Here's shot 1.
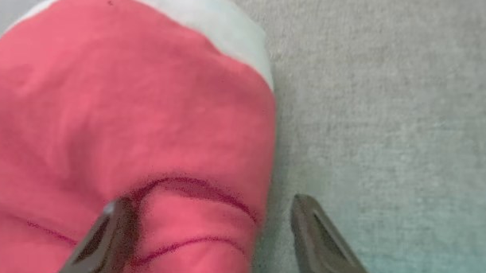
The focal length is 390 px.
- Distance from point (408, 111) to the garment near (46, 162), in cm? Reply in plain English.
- A string stretched from the garment near (46, 162) to point (408, 111) would measure 10.7 cm.
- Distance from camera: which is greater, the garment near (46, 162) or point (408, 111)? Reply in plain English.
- For the garment near (46, 162) versus point (408, 111), the deeper object is point (408, 111).
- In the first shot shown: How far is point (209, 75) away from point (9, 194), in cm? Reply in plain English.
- The vector from point (209, 75) to point (9, 194) has a length of 6.1 cm.
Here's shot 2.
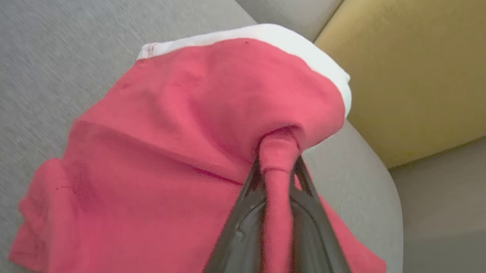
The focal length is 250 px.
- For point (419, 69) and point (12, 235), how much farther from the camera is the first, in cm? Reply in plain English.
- Point (419, 69) is more remote from the camera than point (12, 235) by 21.5 cm.
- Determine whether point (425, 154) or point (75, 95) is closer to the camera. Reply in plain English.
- Between point (425, 154) and point (75, 95), the one that comes first in depth is point (75, 95).
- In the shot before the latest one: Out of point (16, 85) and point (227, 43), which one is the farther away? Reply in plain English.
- Out of point (16, 85) and point (227, 43), the one further from the camera is point (227, 43).
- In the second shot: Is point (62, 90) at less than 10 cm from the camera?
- no
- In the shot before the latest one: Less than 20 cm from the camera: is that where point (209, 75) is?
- yes
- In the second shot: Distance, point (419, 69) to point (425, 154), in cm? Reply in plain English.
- The 3D distance between point (419, 69) and point (425, 154) comes to 19.7 cm.
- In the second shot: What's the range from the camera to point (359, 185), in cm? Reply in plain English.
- Point (359, 185) is at a depth of 33.4 cm.
